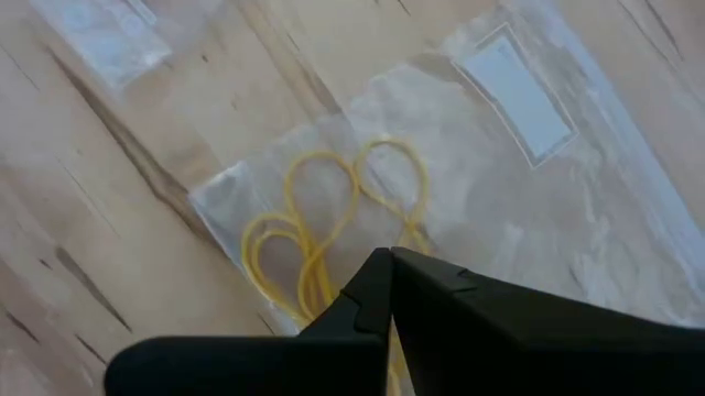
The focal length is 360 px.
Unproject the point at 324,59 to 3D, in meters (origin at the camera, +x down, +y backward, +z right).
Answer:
(-0.051, -0.128, -0.011)

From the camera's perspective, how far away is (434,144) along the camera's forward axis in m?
0.132

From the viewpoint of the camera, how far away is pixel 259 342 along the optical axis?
0.117 ft

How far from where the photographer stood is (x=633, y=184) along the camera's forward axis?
14.1 centimetres

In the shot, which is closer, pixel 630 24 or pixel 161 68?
pixel 161 68

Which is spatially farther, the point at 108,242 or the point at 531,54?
the point at 531,54

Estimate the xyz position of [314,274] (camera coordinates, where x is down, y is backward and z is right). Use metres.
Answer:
(0.026, -0.125, -0.014)

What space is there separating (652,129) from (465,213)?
0.288ft

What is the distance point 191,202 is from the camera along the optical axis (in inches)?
4.78

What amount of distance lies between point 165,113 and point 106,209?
3.8 centimetres

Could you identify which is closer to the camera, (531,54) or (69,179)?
(69,179)

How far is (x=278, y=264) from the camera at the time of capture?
0.124m

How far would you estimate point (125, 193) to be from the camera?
119 millimetres

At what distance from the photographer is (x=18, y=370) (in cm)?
11.4

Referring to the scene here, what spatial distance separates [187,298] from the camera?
120 mm

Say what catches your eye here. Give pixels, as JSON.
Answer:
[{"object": "tan bands", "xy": [329, 297]}]
